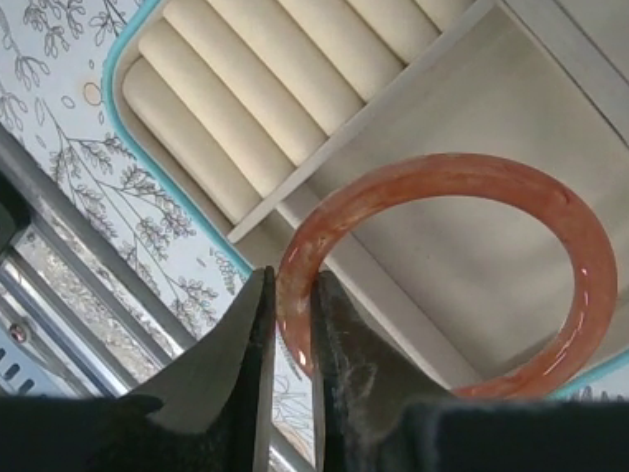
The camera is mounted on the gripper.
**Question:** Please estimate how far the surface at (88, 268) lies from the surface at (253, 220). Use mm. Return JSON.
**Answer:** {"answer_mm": 126}

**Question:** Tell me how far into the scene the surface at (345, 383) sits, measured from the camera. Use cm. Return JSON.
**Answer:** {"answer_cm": 8.2}

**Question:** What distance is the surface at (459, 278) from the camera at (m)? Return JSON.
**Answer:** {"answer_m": 0.202}

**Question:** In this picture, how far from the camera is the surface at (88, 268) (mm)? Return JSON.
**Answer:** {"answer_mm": 285}

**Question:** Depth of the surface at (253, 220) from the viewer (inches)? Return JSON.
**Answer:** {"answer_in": 7.5}

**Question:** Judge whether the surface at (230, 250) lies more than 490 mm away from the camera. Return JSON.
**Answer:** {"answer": false}

